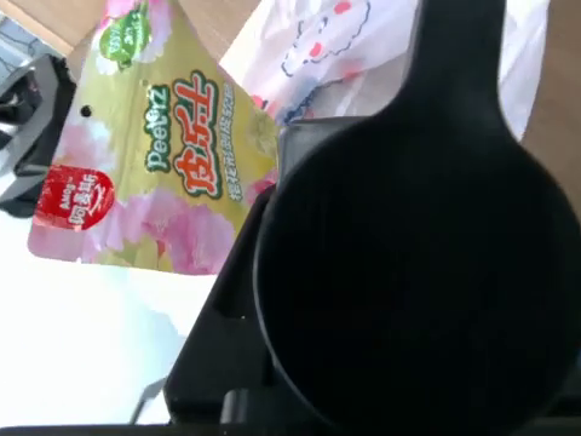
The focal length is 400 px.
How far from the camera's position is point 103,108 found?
232 millimetres

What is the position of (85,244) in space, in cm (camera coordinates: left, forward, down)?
(10.8, 21.4, 1.4)

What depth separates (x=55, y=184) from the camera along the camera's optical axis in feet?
0.738

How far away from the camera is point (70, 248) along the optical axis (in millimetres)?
214

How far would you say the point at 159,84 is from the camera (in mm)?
236

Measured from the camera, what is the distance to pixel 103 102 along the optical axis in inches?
9.19

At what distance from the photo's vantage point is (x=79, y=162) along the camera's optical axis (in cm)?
22.7

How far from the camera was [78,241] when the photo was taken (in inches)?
8.46

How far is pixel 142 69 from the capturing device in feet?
0.766

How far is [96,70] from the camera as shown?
240 mm
